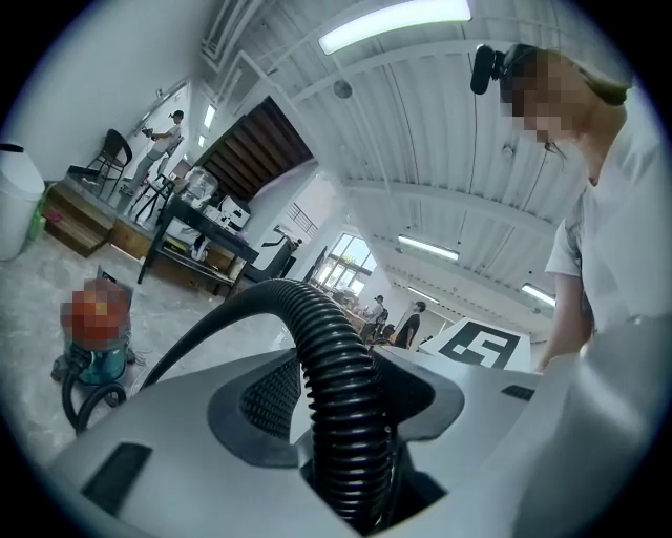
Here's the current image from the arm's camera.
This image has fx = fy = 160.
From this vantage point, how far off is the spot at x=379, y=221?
3.51 m
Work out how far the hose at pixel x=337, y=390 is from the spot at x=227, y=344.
1.65 m
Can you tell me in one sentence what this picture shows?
A fisheye view of a bright indoor workspace with a ribbed black hose in the foreground, a person in a white shirt leaning in on the right, and furniture and other people in the background.
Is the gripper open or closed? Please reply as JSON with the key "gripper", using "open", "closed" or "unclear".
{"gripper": "unclear"}
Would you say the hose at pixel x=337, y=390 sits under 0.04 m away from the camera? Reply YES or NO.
NO
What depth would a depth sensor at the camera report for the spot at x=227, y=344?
1.23 m
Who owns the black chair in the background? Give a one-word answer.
Unknown
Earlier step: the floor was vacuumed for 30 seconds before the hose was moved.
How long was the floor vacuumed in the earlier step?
For 30 seconds
